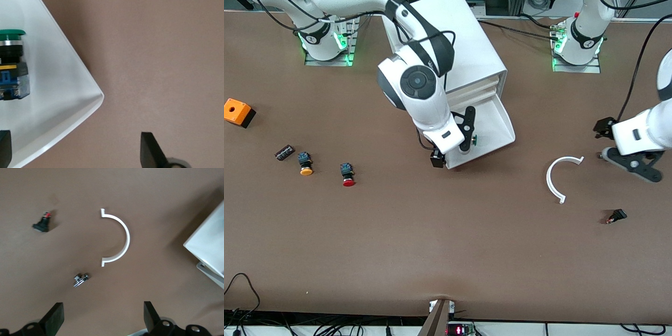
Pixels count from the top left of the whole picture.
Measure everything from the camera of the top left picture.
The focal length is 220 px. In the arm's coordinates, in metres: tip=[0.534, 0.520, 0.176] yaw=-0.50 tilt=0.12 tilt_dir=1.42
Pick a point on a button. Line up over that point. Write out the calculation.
Button: pixel (9, 65)
Going straight down, the gripper lands at: (85, 110)
Gap right in the image ≈ -0.079 m
Gap up in the image ≈ 0.051 m
Image right, in the arm's axes = (cos(yaw), sin(yaw)) = (cos(-0.50), sin(-0.50)) = (0.878, -0.479)
Image up, in the arm's axes = (-sin(yaw), cos(yaw)) = (0.479, 0.878)
Move = gap right · image right + gap up · image up = -0.079 · (0.878, -0.479) + 0.051 · (0.479, 0.878) = (-0.045, 0.083) m
Goal = tip + move = (0.534, 0.520) + (-0.045, 0.083) = (0.489, 0.603) m
Distance to move = √((-0.045)² + 0.083²) = 0.094 m
Lined up before moving (within 0.02 m)? 0.094 ≥ 0.02, so no
